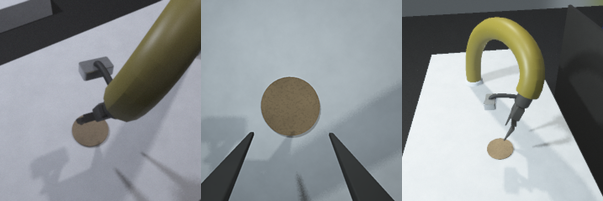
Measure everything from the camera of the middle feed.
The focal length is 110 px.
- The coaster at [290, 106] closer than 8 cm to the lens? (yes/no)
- no
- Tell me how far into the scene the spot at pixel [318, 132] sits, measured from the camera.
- 19 cm
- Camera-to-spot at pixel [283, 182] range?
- 20 cm
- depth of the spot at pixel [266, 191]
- 20 cm
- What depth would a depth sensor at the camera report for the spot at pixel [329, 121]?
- 19 cm
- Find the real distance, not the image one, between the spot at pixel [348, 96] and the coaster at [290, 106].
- 9 cm
